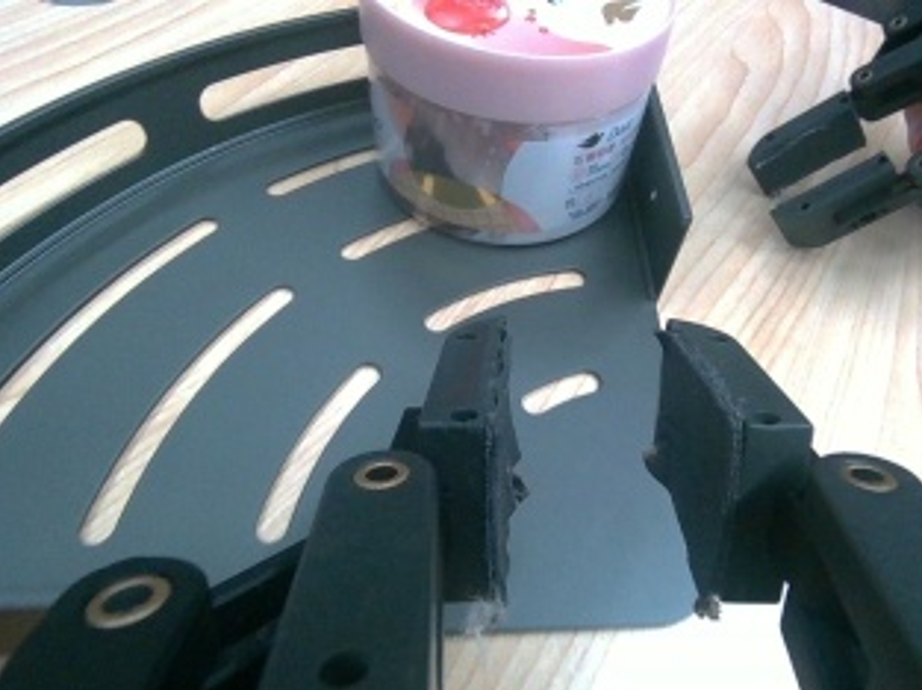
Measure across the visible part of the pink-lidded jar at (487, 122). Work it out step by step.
Actual span ≈ 8.2 cm
Edges: (375, 122), (637, 122)
Apparent span = 637 - 375 = 262 px
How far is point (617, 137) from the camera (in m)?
0.197
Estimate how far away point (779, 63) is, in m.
0.315
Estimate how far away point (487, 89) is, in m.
0.170
